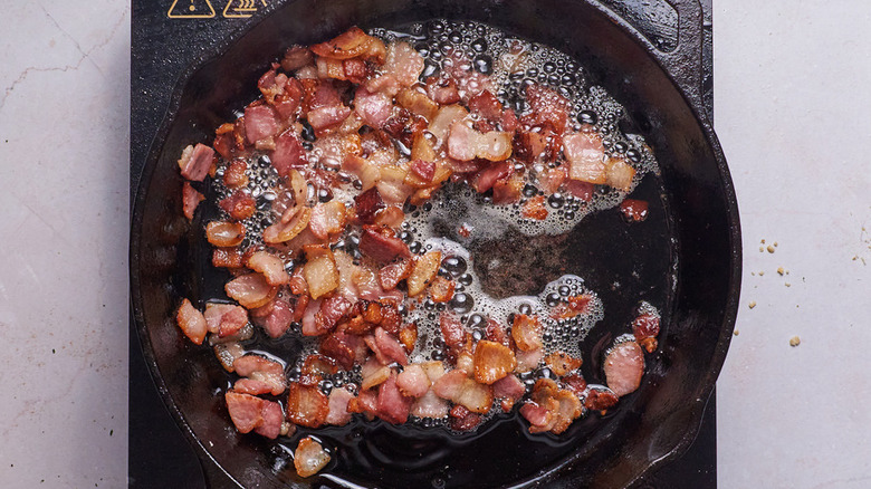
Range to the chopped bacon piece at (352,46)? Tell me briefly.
It's 42.3 cm away.
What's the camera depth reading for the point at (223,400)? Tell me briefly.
The depth is 43.4 cm.
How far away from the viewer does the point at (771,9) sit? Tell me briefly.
Estimated at 44.8 cm.
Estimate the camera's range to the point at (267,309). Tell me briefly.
The point at (267,309) sits about 42.6 cm away.
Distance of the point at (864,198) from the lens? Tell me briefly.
44.9 cm or so.
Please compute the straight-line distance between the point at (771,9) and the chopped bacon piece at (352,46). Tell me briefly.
They're about 20.4 cm apart.
